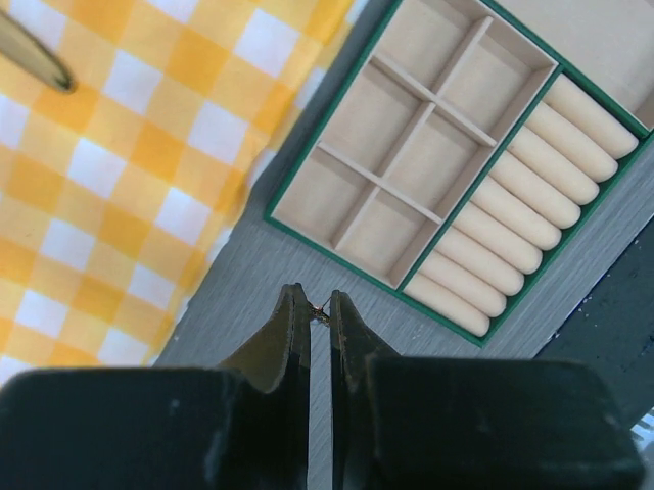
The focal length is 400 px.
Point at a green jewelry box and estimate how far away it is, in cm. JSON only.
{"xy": [455, 91], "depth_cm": 21.4}
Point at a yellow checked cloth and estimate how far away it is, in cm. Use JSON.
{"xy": [128, 174], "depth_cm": 21.4}
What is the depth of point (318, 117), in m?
0.219
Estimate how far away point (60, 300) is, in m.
0.237
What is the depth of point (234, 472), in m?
0.035
